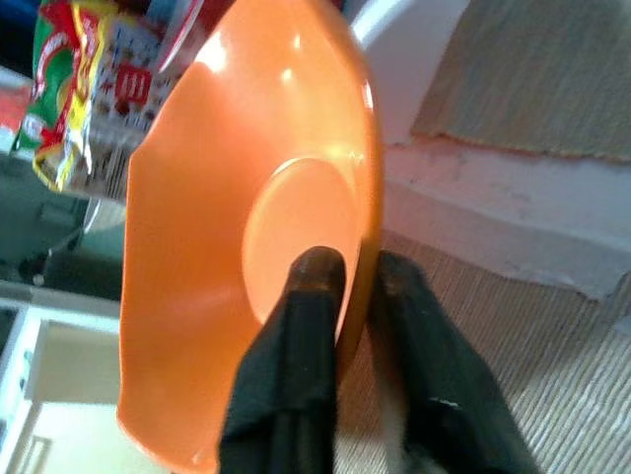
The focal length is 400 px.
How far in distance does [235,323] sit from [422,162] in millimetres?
120

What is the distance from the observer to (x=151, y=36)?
290 millimetres

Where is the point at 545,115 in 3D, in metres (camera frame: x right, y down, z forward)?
(0.067, -0.036, 0.117)

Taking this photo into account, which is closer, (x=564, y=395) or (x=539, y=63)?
(x=564, y=395)

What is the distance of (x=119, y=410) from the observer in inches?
7.20

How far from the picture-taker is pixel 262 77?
17.6 centimetres

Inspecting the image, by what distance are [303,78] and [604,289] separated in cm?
12.2

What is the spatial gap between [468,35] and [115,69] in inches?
9.47

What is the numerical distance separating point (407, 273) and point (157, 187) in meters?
0.183

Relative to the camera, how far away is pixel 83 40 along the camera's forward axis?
289mm

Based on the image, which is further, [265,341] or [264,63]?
[264,63]

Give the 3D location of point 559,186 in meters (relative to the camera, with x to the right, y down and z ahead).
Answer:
(0.066, -0.014, 0.108)

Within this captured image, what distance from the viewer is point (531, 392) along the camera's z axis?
98mm

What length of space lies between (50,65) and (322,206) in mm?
328

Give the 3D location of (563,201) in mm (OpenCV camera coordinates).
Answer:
(66, -9, 106)

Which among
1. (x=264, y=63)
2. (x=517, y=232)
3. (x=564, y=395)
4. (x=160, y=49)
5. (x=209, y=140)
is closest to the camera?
(x=564, y=395)

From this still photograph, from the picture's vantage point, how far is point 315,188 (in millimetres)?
170

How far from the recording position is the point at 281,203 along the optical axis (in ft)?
0.630

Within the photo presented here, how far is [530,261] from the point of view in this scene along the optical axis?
0.353 feet

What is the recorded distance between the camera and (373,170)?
0.081m

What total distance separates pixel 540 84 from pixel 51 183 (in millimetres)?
339

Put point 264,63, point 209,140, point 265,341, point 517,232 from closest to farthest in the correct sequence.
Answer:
1. point 265,341
2. point 517,232
3. point 264,63
4. point 209,140

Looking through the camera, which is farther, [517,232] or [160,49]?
[160,49]
